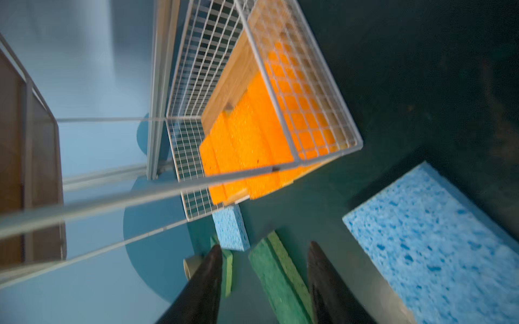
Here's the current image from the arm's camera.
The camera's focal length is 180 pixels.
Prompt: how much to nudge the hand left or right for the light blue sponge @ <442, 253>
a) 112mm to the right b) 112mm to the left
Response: a)

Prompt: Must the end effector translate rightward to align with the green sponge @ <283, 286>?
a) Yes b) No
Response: a)

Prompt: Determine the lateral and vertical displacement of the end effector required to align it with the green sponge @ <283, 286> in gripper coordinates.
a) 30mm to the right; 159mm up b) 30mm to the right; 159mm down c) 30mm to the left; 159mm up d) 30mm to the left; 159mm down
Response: b)

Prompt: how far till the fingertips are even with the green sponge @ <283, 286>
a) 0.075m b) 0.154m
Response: a)

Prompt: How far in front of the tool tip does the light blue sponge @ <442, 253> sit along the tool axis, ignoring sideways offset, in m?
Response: 0.013m

